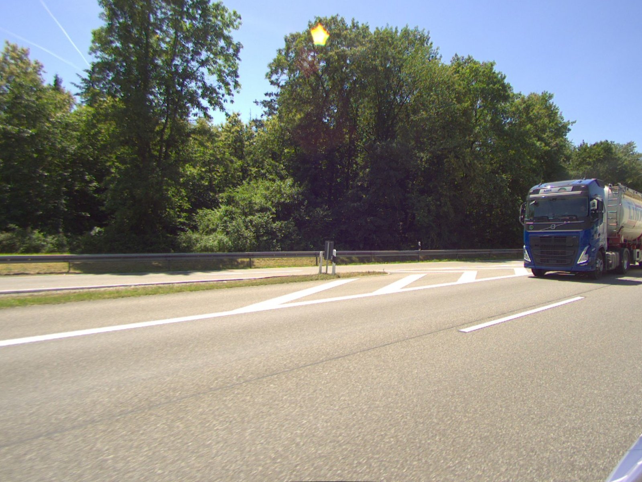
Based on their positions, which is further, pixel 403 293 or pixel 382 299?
pixel 403 293

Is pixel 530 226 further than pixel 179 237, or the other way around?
pixel 179 237

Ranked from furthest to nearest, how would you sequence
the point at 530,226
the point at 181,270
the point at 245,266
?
the point at 245,266 → the point at 181,270 → the point at 530,226

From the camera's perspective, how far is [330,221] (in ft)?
110

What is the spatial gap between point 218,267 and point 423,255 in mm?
18227

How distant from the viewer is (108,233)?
90.5 feet

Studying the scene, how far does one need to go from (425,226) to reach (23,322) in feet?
104

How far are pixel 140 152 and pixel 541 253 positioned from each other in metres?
25.8

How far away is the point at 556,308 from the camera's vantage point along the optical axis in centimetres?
810

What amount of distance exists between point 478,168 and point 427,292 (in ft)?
80.6

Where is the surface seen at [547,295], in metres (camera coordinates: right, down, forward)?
(5.85, 1.35, 10.11)

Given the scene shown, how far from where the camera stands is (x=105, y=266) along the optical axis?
2060cm

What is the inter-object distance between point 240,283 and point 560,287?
9612mm

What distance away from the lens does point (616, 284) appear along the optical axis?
1214 centimetres

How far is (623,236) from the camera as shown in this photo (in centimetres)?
1635

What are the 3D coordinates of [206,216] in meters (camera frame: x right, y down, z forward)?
(-10.06, -2.06, 35.40)

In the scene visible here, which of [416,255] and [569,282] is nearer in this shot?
[569,282]

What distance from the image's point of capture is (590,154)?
61.0 m

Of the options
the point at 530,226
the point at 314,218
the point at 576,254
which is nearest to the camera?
the point at 576,254

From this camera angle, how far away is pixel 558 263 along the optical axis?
14751 millimetres

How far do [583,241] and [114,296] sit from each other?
15185mm

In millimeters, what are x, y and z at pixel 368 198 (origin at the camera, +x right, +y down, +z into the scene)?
(3938, -3325, 32313)

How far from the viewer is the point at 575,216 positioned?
46.8ft
